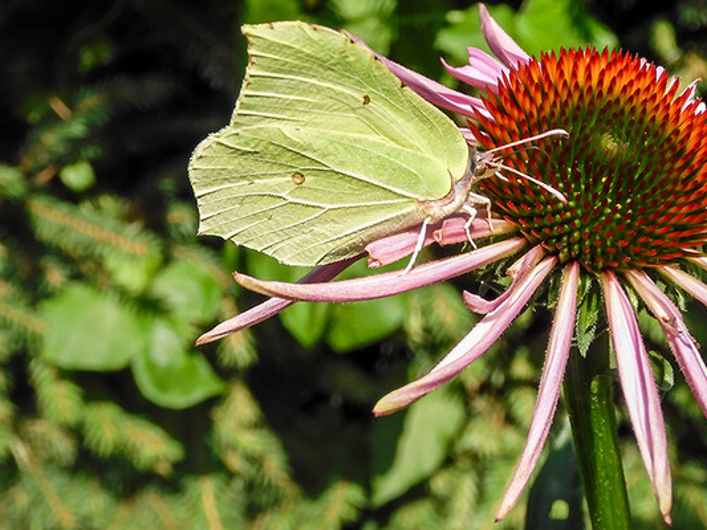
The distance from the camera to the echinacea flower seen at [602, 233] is 13.5 centimetres.
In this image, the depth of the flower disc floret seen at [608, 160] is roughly 14.5 centimetres.
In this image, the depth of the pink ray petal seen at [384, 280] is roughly 13.0 centimetres.
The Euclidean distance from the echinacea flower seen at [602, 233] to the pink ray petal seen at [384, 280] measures 2.6 centimetres.
